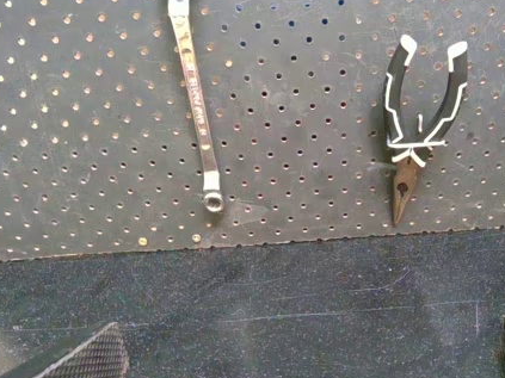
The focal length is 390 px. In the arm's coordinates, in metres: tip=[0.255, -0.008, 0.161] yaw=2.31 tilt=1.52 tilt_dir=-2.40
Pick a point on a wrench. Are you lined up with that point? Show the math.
Wrench: at (196, 98)
Going straight down, the gripper lands: below the image
Gap right in the image ≈ -0.099 m
Gap up in the image ≈ 0.235 m
Image right, in the arm's axes = (cos(yaw), sin(yaw)) = (cos(2.31), sin(2.31)) = (-0.674, 0.739)
Image up, in the arm's axes = (-sin(yaw), cos(yaw)) = (-0.739, -0.674)
Move = gap right × image right + gap up × image up = -0.099 × (-0.674, 0.739) + 0.235 × (-0.739, -0.674) = (-0.107, -0.232) m
Goal = tip + move = (0.255, -0.008) + (-0.107, -0.232) = (0.148, -0.240) m
Distance to move = √((-0.107)² + (-0.232)²) = 0.255 m
Lined up (within 0.02 m)? 0.255 ≥ 0.02, so no
